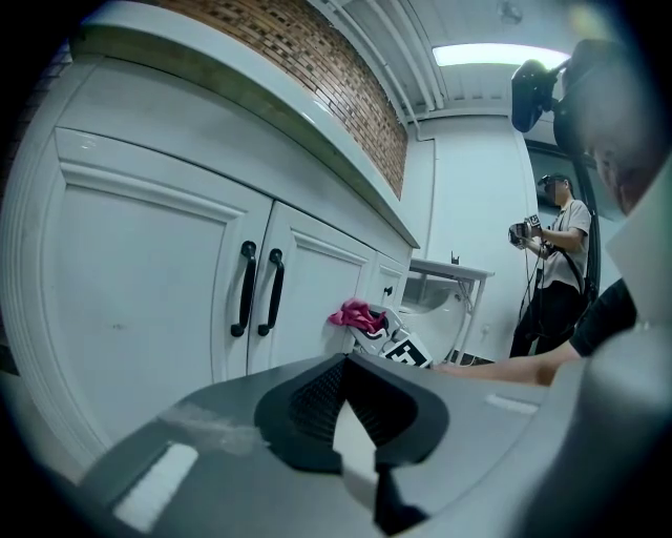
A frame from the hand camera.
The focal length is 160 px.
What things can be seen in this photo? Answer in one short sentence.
There are white cabinets with black handles, a brick-patterned wall, a pinkish-red cloth, a black-and-white marker, a white table, a ceiling light, two people and a gripper.

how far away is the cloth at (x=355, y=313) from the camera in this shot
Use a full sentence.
The distance between the camera and the cloth at (x=355, y=313) comes out to 318 mm.

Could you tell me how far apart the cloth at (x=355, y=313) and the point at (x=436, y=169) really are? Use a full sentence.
The actual distance between the cloth at (x=355, y=313) and the point at (x=436, y=169) is close to 1933 mm.

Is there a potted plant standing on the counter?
No, there isn't.

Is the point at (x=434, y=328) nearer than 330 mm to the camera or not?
no

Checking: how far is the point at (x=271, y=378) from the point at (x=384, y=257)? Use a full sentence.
In the real scene, the point at (x=271, y=378) and the point at (x=384, y=257) are separated by 443 mm, point to point.

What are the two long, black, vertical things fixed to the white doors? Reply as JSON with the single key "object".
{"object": "door handles"}

